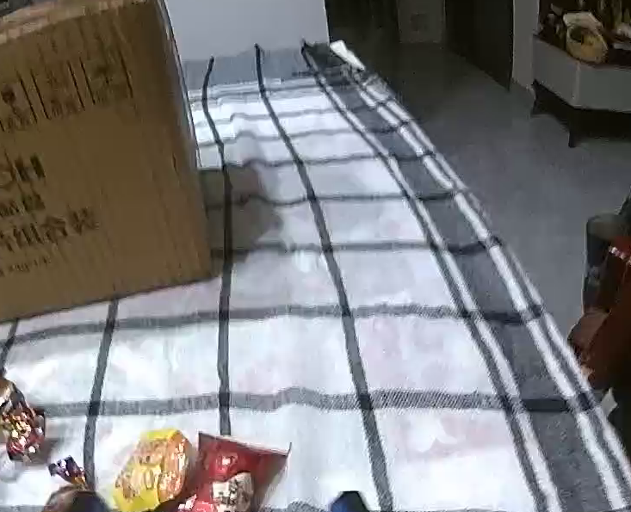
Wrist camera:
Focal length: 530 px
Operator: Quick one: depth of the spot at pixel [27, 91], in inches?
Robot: Around 7.6in
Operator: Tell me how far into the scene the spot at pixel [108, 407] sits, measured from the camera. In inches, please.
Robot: Around 8.4in
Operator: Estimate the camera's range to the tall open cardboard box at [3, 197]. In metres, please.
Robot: Around 0.218m
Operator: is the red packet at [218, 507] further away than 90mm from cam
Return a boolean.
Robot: True
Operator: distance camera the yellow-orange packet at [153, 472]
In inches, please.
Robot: Around 6.4in
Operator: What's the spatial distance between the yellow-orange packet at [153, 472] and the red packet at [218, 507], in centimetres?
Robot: Around 2.6cm
